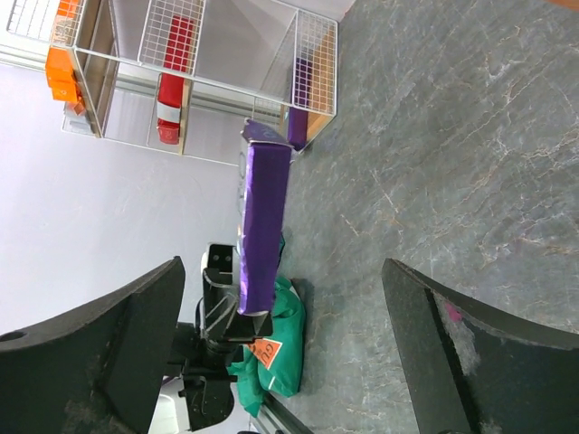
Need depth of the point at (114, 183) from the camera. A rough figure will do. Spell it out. eight hundred thirty-five millimetres
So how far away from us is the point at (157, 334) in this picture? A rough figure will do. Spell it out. one hundred seventeen millimetres
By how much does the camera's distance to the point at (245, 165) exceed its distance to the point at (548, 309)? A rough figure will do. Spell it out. eighty-three millimetres
